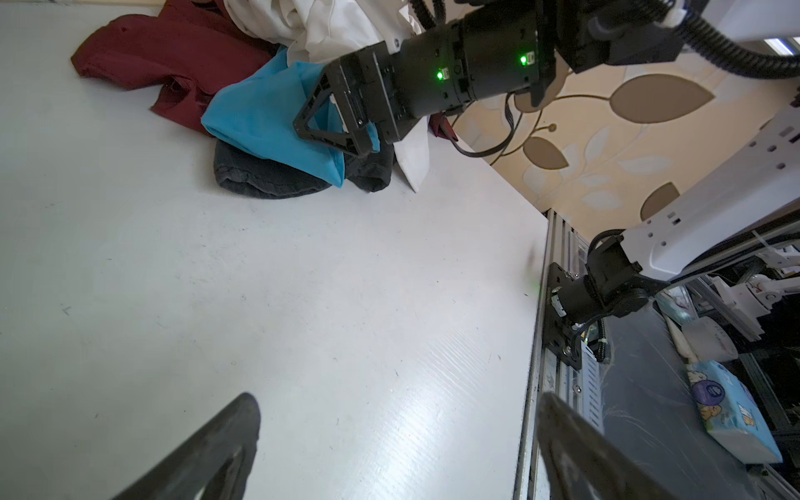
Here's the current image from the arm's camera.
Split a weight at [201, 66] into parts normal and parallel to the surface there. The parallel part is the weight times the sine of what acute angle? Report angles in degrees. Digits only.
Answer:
9
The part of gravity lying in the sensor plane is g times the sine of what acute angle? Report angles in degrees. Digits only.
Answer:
45
